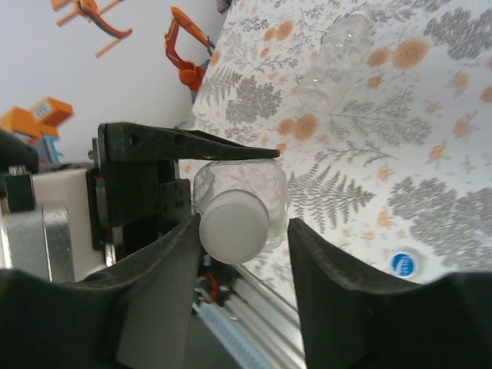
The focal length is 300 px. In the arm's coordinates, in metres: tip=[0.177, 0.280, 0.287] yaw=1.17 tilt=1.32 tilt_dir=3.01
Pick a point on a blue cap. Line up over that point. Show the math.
Blue cap: at (405, 263)
Where the gripper would land: (243, 222)
Offset right in the picture ≈ -0.016 m (as if seen from straight overhead; perspective puts the point's pixel right of the landing spot)
Offset up in the picture ≈ -0.005 m
Picture right, in the arm's axes = (cos(yaw), sin(yaw)) = (cos(1.17), sin(1.17)) = (0.390, 0.921)
Picture up, in the arm's axes = (-sin(yaw), cos(yaw)) = (-0.921, 0.390)
Move = offset right * picture right + offset up * picture up = -0.016 * (0.390, 0.921) + (-0.005) * (-0.921, 0.390) = (-0.002, -0.017) m
Target = tip + move = (0.177, 0.280) + (-0.002, -0.017) = (0.175, 0.263) m
Length of the move = sqrt((-0.002)^2 + (-0.017)^2) = 0.017 m
Lined up already (within 0.02 m)? 0.017 < 0.02, so yes
